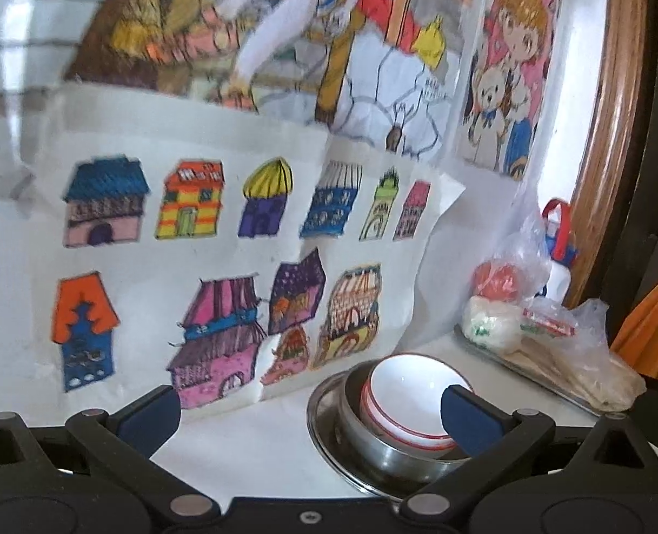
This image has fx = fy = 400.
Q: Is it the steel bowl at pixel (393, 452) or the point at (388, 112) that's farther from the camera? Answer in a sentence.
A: Out of the steel bowl at pixel (393, 452) and the point at (388, 112), the one further from the camera is the point at (388, 112).
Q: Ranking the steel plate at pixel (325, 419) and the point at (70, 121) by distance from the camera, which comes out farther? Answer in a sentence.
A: Out of the steel plate at pixel (325, 419) and the point at (70, 121), the one further from the camera is the steel plate at pixel (325, 419).
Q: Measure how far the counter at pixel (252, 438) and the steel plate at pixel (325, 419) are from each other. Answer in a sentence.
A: From the counter at pixel (252, 438) to the steel plate at pixel (325, 419) it is 60 mm.
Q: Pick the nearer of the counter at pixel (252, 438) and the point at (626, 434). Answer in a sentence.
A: For the counter at pixel (252, 438) versus the point at (626, 434), closer to the camera is the point at (626, 434).
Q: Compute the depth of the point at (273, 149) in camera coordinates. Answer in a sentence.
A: The range from the camera to the point at (273, 149) is 254 mm.
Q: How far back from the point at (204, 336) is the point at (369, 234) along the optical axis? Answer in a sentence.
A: The offset in depth of the point at (369, 234) relative to the point at (204, 336) is 88 mm.
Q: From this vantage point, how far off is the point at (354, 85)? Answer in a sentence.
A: The point at (354, 85) has a depth from the camera of 281 mm.
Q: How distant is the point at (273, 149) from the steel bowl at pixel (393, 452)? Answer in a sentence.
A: Measured point to point, the steel bowl at pixel (393, 452) and the point at (273, 149) are 216 mm apart.
